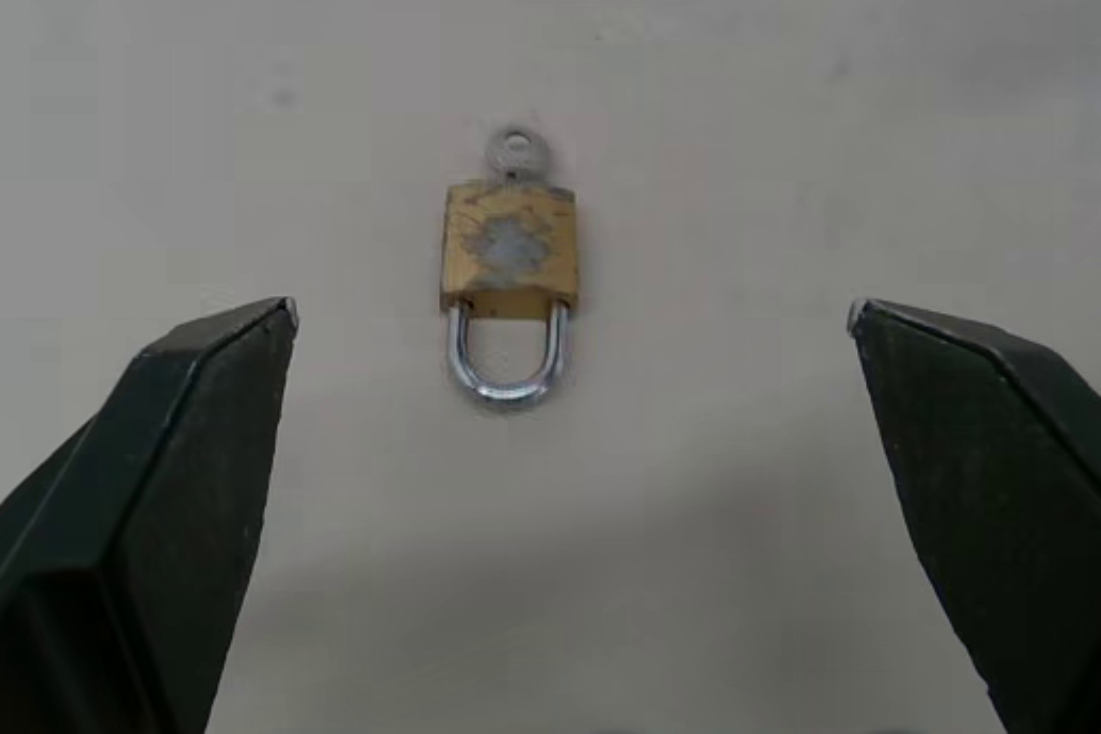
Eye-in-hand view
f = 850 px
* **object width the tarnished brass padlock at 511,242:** 2.3 centimetres
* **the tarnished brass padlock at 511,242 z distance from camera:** 14.5 centimetres
